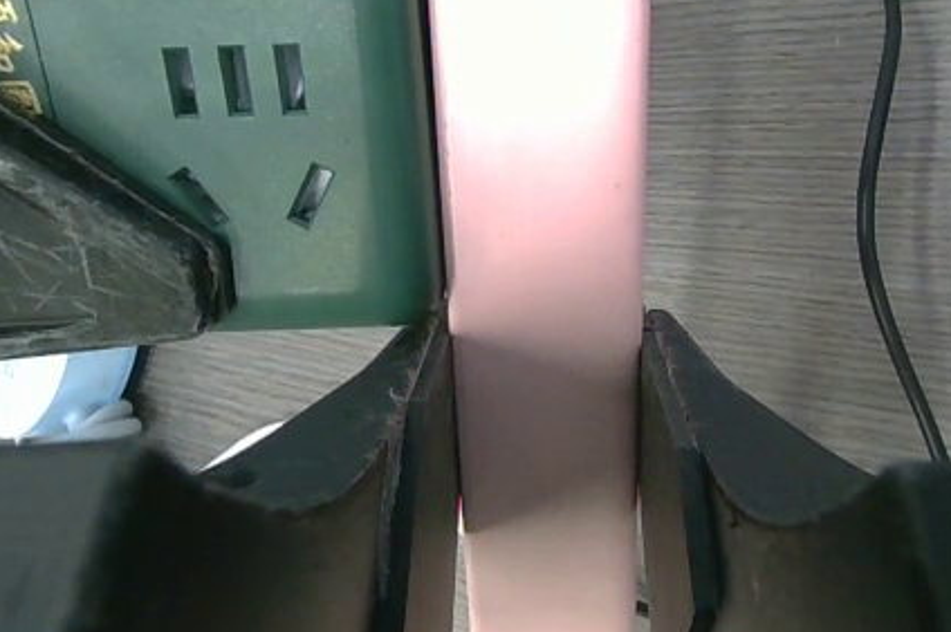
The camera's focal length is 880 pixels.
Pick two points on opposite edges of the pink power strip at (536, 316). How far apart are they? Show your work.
Physical size ≈ 2.6 cm
Endpoints: (449, 316), (642, 316)
Size in pixels = 642 - 449 = 193 px
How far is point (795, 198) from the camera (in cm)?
22.2
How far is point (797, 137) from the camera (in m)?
0.22
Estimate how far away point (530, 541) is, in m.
0.13
